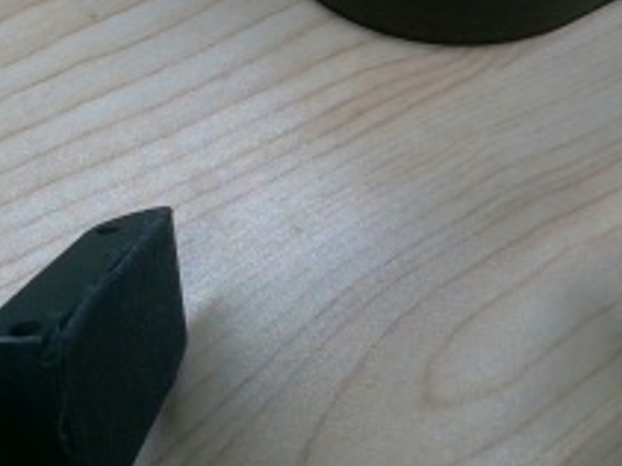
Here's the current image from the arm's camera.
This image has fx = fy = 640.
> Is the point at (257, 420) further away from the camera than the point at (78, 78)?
no
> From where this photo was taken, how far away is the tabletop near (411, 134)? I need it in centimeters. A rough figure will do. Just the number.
12
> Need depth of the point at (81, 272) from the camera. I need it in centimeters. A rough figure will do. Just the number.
7
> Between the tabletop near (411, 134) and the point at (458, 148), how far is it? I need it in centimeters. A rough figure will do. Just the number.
1
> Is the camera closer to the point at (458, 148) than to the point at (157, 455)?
no
